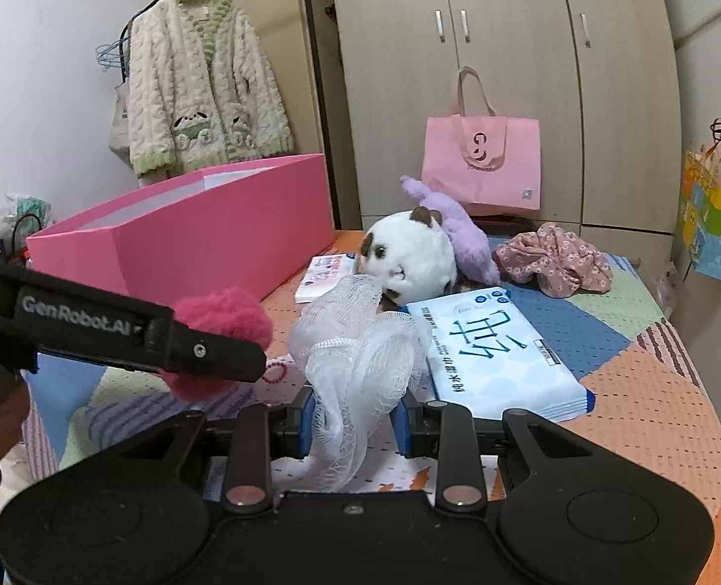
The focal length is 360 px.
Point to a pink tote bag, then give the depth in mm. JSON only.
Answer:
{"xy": [482, 158], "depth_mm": 877}

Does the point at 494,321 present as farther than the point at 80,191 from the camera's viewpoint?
No

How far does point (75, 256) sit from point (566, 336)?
350mm

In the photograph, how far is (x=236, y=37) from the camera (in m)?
0.97

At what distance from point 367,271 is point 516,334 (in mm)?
119

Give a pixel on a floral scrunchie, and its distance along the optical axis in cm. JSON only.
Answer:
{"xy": [551, 259], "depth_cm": 26.6}

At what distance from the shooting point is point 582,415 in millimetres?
160

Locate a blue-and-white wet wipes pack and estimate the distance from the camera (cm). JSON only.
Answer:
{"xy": [492, 355], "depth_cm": 19.1}

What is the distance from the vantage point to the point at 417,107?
0.98 metres

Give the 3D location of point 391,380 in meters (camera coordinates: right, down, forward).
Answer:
(0.011, 0.030, 0.123)

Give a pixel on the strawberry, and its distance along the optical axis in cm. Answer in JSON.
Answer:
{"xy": [221, 316], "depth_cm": 15.7}

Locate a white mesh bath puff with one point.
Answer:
[359,355]

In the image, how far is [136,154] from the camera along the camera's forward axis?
2.724ft

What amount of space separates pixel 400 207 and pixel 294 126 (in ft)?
1.68

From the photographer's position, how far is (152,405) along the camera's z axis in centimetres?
19.6

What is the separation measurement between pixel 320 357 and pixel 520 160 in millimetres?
902

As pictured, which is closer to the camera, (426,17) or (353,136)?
(426,17)

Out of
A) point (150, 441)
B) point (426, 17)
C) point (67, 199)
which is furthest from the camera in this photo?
point (67, 199)

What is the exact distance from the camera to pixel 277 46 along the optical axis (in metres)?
1.11

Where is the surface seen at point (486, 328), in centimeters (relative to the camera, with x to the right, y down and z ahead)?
(7.6, 2.1, 21.3)

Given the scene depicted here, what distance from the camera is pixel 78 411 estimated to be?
0.19 m

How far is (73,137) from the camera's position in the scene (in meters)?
1.05
